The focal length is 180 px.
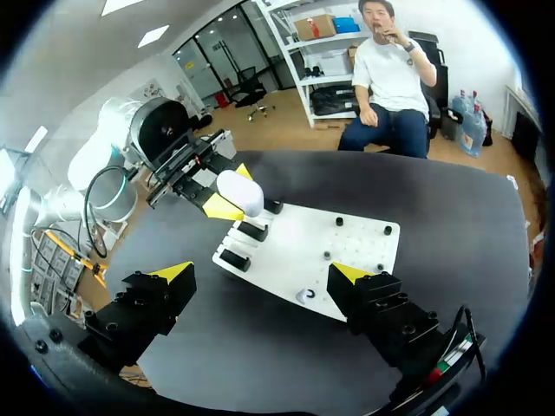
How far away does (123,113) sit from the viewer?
0.205 metres

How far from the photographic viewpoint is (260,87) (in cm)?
261.8

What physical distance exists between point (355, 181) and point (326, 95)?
1.785 m

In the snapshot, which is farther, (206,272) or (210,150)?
(206,272)

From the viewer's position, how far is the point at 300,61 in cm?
238.8

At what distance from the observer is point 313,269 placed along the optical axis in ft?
0.810

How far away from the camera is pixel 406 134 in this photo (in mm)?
685

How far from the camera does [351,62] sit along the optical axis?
1.162 m

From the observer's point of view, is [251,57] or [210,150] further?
[251,57]

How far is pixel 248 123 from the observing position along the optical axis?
277.0cm

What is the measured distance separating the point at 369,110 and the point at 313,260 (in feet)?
2.894

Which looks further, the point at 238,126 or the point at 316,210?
the point at 238,126

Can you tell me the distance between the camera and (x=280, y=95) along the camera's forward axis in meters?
3.223

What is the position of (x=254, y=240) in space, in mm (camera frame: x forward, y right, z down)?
(322, -23, 69)

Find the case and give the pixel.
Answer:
[240,192]

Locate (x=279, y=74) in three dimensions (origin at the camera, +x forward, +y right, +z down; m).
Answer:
(3.160, 0.257, -2.678)

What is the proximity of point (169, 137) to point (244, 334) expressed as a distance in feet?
0.936

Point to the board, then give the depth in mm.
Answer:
[347, 234], 261 mm

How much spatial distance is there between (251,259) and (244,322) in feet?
0.356
